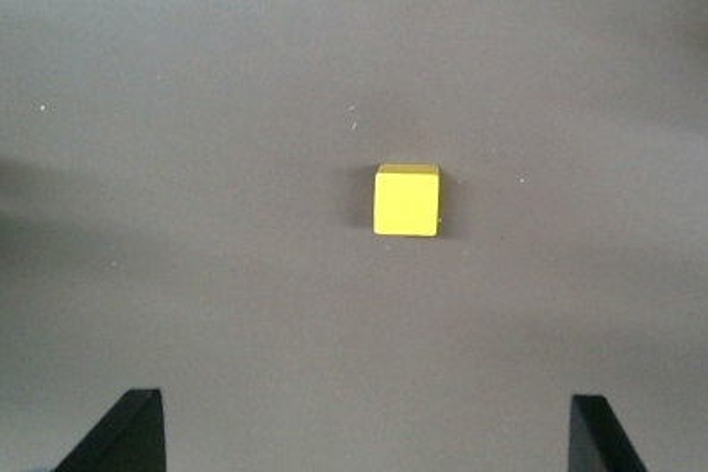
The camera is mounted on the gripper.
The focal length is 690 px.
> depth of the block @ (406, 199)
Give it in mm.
about 536 mm
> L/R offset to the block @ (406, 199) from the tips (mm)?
right: 5 mm
